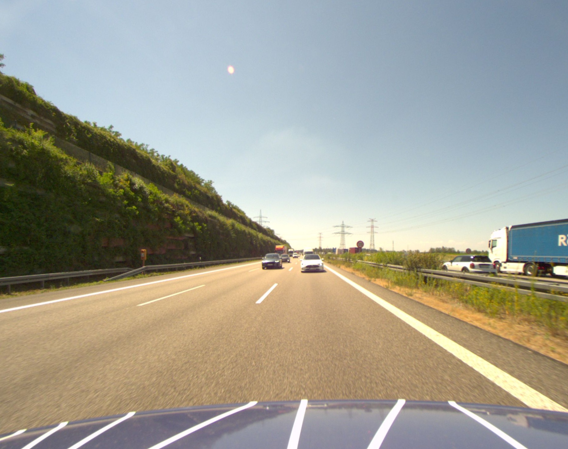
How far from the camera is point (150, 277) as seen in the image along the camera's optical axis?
2298 cm

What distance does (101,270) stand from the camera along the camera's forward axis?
73.9 feet

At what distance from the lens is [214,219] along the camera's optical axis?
55.2 m

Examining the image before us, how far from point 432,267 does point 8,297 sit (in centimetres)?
1876

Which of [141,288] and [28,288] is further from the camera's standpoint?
[28,288]

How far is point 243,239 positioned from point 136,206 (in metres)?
46.6

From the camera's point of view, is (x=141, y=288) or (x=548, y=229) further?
(x=548, y=229)

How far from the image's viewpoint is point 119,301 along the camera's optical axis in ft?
36.2

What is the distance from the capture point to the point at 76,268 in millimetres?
20289

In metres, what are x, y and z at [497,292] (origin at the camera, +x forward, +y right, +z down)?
(6.08, 4.90, 1.54)

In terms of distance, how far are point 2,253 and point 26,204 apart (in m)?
3.19

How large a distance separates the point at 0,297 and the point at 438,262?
62.1 feet

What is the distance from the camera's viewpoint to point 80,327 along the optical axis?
7170 mm

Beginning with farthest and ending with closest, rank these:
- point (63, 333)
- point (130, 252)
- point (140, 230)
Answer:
point (140, 230) → point (130, 252) → point (63, 333)

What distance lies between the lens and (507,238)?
75.0 feet

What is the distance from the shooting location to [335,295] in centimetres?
1061

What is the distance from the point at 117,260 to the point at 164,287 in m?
12.1

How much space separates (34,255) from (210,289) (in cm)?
1134

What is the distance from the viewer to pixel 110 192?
83.9 ft

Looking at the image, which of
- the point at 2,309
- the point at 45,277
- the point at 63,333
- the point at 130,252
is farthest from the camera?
the point at 130,252

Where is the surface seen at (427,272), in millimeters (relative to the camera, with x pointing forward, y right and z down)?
(11200, 5946, 1976)

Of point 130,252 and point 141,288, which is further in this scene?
point 130,252

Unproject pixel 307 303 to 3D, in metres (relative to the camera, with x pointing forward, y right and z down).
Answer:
(9.13, 0.81, 2.62)
